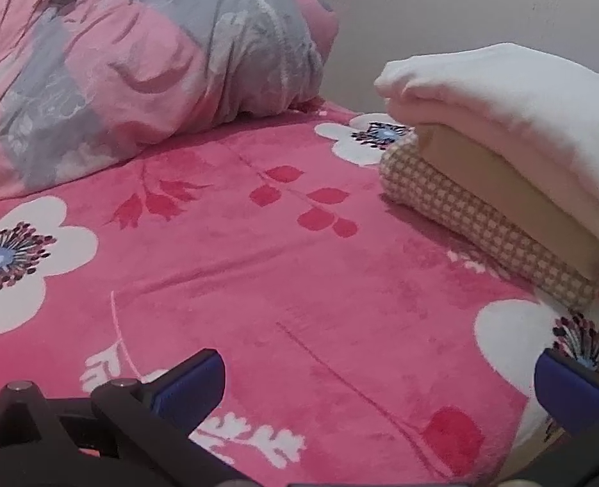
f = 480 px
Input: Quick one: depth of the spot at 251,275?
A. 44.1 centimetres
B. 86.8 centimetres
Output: A
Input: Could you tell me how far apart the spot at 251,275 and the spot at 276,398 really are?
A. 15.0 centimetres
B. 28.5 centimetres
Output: A
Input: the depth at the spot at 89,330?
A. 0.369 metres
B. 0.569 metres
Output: A
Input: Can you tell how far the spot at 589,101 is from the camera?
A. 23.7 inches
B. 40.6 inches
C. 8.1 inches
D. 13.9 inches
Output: D
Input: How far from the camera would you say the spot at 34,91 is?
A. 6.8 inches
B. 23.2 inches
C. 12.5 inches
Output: B
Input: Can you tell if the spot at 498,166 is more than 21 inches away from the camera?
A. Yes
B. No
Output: B
